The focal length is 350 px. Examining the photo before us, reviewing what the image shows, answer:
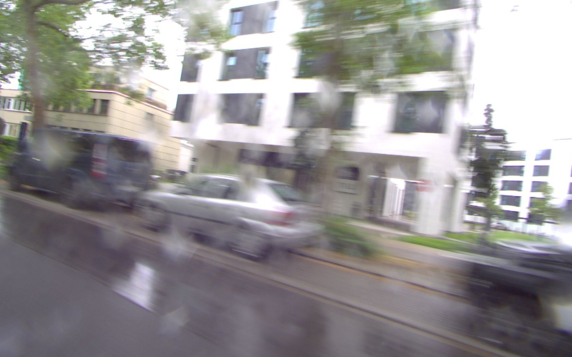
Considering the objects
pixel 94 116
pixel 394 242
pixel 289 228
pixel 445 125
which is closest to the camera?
pixel 289 228

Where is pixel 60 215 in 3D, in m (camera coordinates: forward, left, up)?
(8.09, 5.21, -0.82)

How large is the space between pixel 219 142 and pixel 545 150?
67.5m

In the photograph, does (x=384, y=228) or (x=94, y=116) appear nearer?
(x=384, y=228)

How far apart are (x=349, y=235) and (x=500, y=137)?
885cm

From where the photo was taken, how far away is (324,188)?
880cm

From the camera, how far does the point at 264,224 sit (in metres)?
6.17

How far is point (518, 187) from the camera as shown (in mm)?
70951

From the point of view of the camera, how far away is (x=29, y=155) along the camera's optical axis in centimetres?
1029

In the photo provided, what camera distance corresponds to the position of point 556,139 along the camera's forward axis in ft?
214

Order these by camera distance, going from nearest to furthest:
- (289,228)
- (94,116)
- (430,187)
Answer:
(289,228) → (430,187) → (94,116)

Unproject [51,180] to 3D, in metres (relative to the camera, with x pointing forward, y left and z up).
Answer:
(9.55, 6.38, -0.05)

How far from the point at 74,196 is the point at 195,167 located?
68.1 ft

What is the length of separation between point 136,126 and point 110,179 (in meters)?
28.1

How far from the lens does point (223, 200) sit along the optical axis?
6.79 meters

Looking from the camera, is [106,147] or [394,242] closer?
[106,147]

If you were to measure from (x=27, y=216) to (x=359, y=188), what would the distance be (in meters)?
17.5

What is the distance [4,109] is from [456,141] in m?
45.8

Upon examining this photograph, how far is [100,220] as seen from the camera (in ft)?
26.7

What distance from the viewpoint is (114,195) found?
29.3 ft

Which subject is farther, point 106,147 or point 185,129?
point 185,129

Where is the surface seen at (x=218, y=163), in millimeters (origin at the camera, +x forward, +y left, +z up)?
(28266, 5464, 1153)

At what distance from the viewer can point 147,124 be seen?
35.7 m
